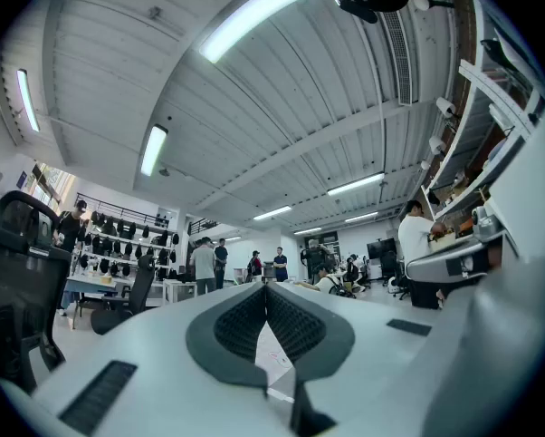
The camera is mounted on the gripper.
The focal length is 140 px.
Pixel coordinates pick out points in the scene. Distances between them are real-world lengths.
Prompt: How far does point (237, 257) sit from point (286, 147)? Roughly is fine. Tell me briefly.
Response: Straight-line distance, point (286, 147) to point (237, 257): 4.6 meters.

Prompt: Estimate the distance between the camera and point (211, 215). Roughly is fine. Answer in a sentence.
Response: Measured from the camera, point (211, 215) is 4.3 meters away.

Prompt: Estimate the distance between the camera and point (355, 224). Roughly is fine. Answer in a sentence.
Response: Point (355, 224) is at a depth of 5.1 meters.

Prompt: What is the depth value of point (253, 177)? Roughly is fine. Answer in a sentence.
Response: From where the picture was taken, point (253, 177) is about 2.6 meters away.

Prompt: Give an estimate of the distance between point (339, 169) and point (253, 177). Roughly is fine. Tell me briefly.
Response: Straight-line distance, point (339, 169) to point (253, 177): 1.9 meters.

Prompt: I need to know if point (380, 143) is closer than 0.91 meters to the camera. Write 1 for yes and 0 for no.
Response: 0

